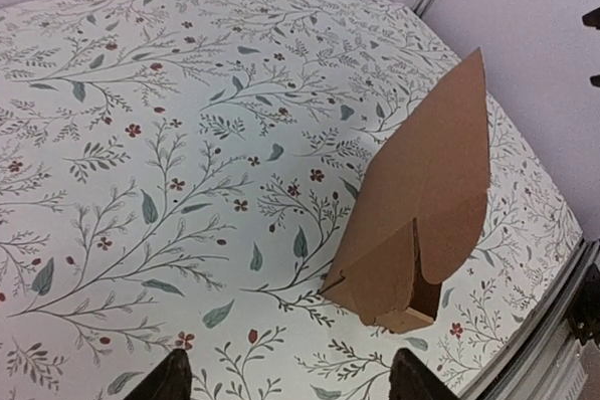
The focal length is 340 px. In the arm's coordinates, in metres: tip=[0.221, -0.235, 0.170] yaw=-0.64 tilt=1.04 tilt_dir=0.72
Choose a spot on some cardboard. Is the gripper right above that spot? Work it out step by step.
Cardboard: pixel (415, 224)
Spot straight below the gripper: (215, 377)
Gap right in the image ≈ 0.090 m
Gap up in the image ≈ 0.082 m
Image right, in the arm's axes = (cos(yaw), sin(yaw)) = (cos(-0.64), sin(-0.64)) = (0.802, -0.597)
Image up, in the arm's axes = (-sin(yaw), cos(yaw)) = (0.597, 0.802)
Move = gap right × image right + gap up × image up = 0.090 × (0.802, -0.597) + 0.082 × (0.597, 0.802) = (0.121, 0.012) m
New position = tip + move = (0.221, -0.235) + (0.121, 0.012) = (0.342, -0.223) m
Distance to move = √(0.121² + 0.012²) = 0.122 m
Lined up (within 0.02 m)? 0.122 ≥ 0.02, so no
